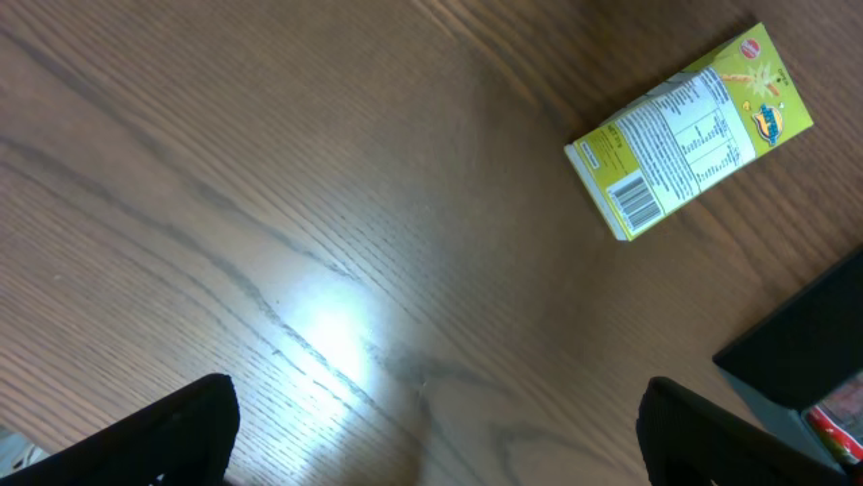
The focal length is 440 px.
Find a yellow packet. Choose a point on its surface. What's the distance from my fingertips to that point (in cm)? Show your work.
Where the fingertips would meet: pixel (429, 399), depth ≈ 9.5 cm
Yellow packet: pixel (723, 112), depth ≈ 28.6 cm
Forward = object depth − fingertip depth = 28.6 − 9.5 = 19.1 cm
Right of the fingertips ≈ 19.2 cm
Down from the fingertips ≈ -12.0 cm
Distance = √(forward² + right² + down²) = √(19.1² + 19.2² + (-12.0)²) = 29.6 cm
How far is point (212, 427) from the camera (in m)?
0.086
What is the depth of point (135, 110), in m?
0.314
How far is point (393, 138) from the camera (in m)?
0.319
